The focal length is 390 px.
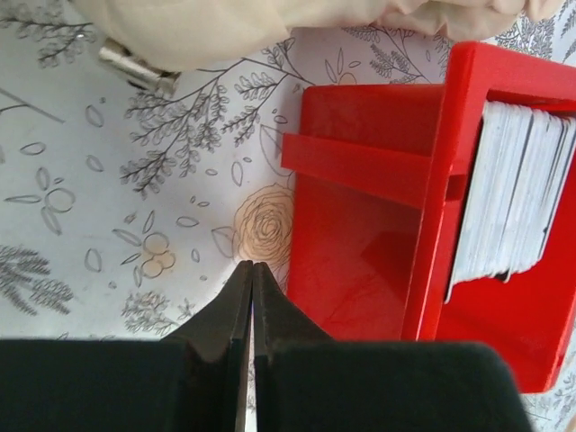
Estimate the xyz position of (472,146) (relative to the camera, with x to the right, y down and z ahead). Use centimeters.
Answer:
(4.7, -1.8, 10.2)

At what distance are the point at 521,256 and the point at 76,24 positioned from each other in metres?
0.162

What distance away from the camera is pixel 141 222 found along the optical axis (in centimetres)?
13.7

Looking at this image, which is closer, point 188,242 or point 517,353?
point 188,242

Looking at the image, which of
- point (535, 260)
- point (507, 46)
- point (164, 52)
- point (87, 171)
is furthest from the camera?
point (507, 46)

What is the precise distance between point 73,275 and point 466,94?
0.431 ft

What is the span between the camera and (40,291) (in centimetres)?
12.3

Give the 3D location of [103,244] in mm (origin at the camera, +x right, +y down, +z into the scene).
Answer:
(-65, 10, 131)

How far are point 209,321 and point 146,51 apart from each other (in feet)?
0.239

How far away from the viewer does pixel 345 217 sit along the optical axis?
0.144 meters

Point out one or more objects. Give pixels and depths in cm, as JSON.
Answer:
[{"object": "bin", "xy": [362, 234], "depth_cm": 13.7}]

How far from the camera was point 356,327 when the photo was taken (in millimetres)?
144

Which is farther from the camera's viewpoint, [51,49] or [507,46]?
[507,46]

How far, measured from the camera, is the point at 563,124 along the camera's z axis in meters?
0.131

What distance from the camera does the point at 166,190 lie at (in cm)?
14.0

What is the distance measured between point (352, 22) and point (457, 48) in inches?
2.22

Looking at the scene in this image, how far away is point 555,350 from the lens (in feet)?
0.616

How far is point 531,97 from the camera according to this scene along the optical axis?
0.385ft
